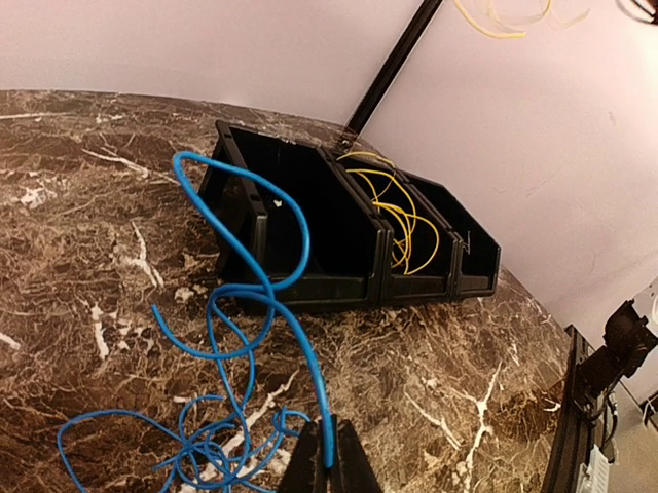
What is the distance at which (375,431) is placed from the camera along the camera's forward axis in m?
0.228

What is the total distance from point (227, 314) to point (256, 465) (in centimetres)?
11.1

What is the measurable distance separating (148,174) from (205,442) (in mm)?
263

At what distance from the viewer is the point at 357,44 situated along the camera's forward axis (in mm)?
697

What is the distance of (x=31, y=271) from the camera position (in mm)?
182

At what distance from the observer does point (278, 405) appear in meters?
0.212

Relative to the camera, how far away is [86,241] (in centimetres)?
22.6

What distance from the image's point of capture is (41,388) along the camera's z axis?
0.139m

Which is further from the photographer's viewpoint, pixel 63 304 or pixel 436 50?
pixel 436 50

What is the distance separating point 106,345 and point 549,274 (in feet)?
2.549

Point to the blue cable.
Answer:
[216, 450]

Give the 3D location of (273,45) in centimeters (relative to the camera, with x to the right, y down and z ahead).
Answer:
(-8.6, -37.4, 57.7)

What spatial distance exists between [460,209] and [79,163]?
1.584 feet

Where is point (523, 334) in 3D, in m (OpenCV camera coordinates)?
(0.308, 0.131, 0.463)

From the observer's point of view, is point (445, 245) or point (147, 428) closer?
point (147, 428)

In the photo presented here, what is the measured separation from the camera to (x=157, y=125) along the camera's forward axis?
404 mm

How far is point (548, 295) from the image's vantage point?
653 millimetres

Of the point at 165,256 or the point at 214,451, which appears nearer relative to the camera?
the point at 214,451
